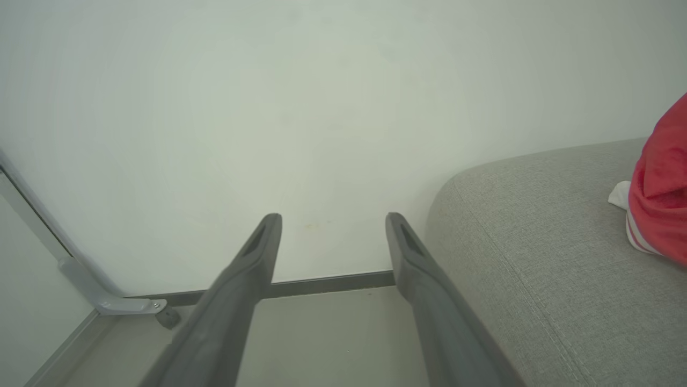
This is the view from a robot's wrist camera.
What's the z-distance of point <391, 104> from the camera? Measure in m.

About 0.445 meters from the camera.

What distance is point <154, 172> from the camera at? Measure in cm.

Approximately 53.2 centimeters.

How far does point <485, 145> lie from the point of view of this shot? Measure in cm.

Estimated at 47.6 centimeters.

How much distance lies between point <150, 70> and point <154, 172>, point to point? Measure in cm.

Just about 19.9 centimeters.

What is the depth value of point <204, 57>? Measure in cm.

Approximately 41.7 centimeters.

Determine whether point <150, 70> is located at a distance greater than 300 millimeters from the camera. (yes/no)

yes

